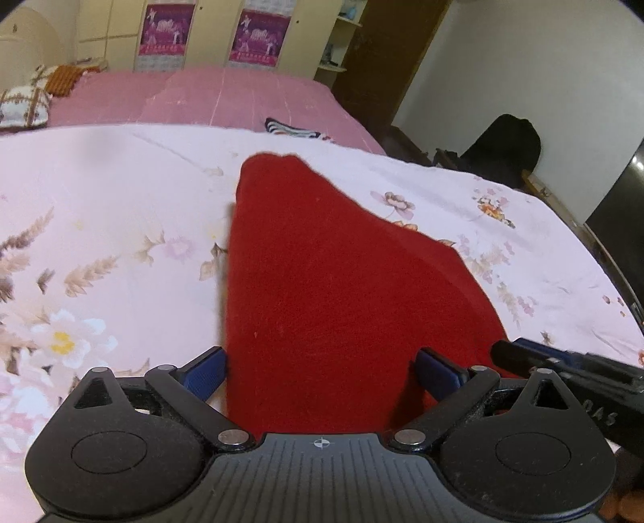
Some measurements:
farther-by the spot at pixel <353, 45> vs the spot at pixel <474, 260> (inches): 74.9
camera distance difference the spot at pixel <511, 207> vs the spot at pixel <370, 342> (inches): 13.7
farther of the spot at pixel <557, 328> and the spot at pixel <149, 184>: spot at pixel <557, 328>
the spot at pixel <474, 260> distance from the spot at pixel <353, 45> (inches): 115.2
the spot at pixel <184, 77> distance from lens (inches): 45.2
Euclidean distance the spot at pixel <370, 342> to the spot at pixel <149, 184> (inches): 10.0
